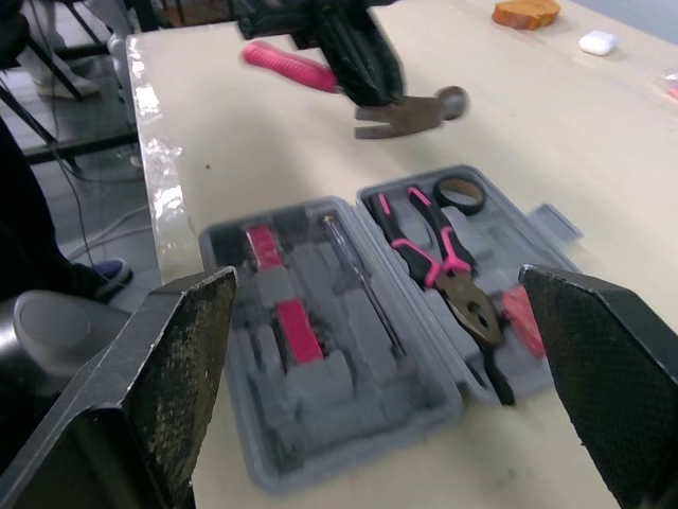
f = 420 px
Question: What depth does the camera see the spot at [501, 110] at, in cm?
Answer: 48.7 centimeters

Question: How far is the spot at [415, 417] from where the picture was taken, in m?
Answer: 0.226 meters

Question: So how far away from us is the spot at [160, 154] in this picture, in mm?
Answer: 424 millimeters

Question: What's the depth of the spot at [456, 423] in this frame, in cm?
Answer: 23.1 centimeters

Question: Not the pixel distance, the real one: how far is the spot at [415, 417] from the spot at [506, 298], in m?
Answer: 0.102 meters

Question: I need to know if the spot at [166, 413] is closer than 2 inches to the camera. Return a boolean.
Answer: False

